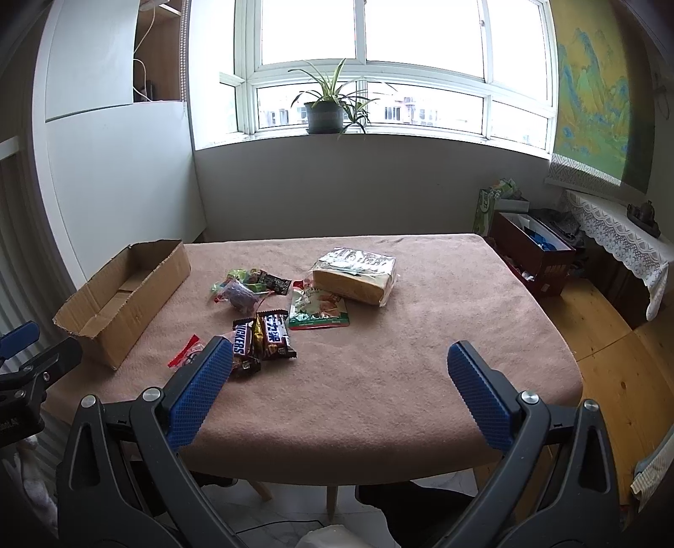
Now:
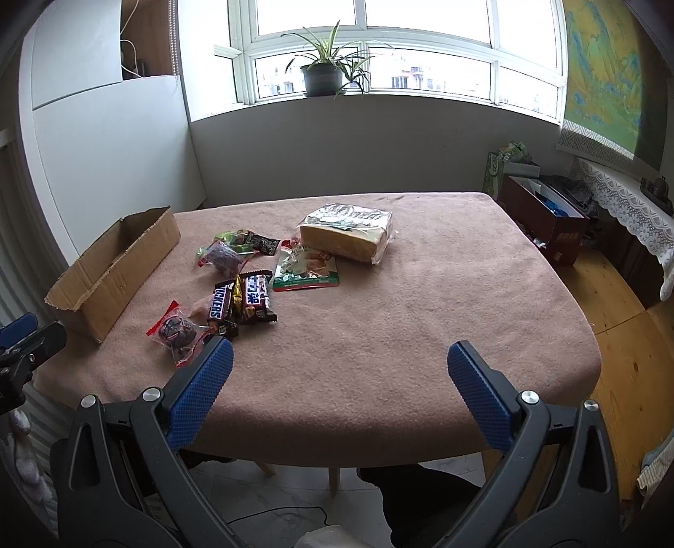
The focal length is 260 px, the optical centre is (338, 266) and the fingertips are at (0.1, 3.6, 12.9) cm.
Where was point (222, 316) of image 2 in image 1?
[245, 352]
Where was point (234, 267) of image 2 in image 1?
[250, 306]
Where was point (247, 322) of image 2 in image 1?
[269, 358]
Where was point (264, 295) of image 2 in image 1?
[284, 334]
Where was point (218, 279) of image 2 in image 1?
[235, 316]
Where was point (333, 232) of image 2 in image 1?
[344, 277]
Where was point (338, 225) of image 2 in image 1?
[348, 270]
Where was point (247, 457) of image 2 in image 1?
[275, 479]
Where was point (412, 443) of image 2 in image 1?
[420, 460]
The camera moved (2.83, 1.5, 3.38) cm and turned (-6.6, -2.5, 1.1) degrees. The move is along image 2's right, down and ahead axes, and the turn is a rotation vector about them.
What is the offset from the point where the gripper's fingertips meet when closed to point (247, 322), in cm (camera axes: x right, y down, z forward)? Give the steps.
Same point in image 1: (269, 358)
Lens distortion: small
With the camera's turn undone = (269, 358) rotated by (6.6, 2.5, -1.1) degrees = (284, 326)
Parallax in x = 284 - 247 = 37 px
Pixels from centre = 284 - 338 = -54 px
Depth = (focal length * move right - pixels from centre * move ahead) / parallax = (260 * 2.83 - (-54) * 3.38) / 37 = (735.8 - (-182.52)) / 37 = 918.32 / 37 = 24.8 cm
Right of the camera: about -9.3 cm
Down from the camera: about 5.7 cm
From the fingertips = (right, down, depth) - fingertips = (-9.3, 5.7, 24.8) - (0.1, 3.6, 12.9) = (-9.4, 2.1, 11.9) cm
If I closed now, would that point be between the fingertips? no
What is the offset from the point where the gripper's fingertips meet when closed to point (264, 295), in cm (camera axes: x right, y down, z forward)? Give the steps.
Same point in image 1: (284, 334)
Lens distortion: small
With the camera's turn undone = (284, 334) rotated by (6.6, 2.5, -1.1) degrees = (298, 303)
Parallax in x = 298 - 264 = 34 px
Pixels from centre = 298 - 338 = -40 px
Depth = (focal length * move right - pixels from centre * move ahead) / parallax = (260 * 2.83 - (-40) * 3.38) / 34 = (735.8 - (-135.2)) / 34 = 871 / 34 = 25.6 cm
Right of the camera: about -7.5 cm
Down from the camera: about 3.0 cm
From the fingertips = (right, down, depth) - fingertips = (-7.5, 3.0, 25.6) - (0.1, 3.6, 12.9) = (-7.6, -0.6, 12.7) cm
If I closed now, would that point be between the fingertips? no
